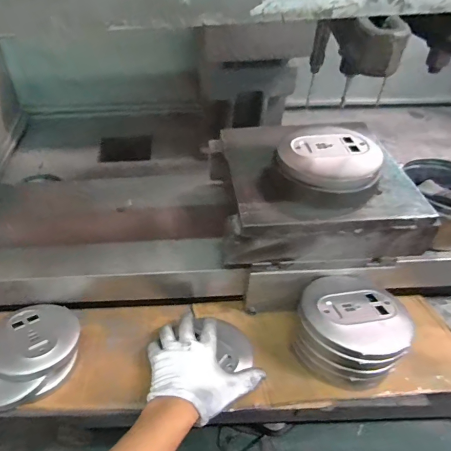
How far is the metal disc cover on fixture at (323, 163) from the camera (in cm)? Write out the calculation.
Edges: (277, 147), (380, 173)
Real size ≈ 14.8 cm
Size in pixels = sqrt((380 - 277)^2 + (173 - 147)^2) = 106 px
Focal length ≈ 370 px
Distance = focal length * real size / size in pixels = 370 * 14.8 / 106 = 51.7 cm
